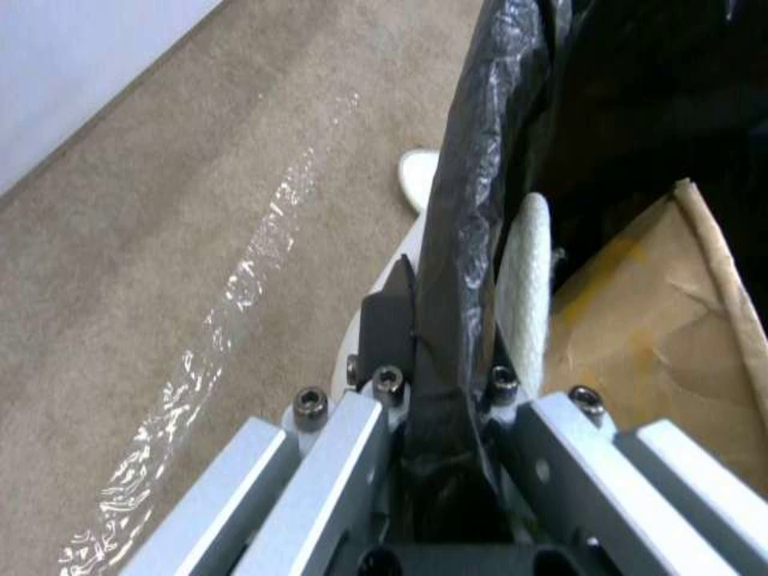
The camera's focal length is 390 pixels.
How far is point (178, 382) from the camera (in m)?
0.433
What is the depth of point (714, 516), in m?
0.064
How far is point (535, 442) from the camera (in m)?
0.086
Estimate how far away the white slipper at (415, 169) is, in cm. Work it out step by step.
Real size ≈ 8.9 cm
Edge pixels: (408, 201), (421, 148)
Size in pixels = √((421 − 408)² + (201 − 148)²) = 55 px
Depth = focal length × real size / size in pixels = 390 × 8.9 / 55 = 63.1 cm
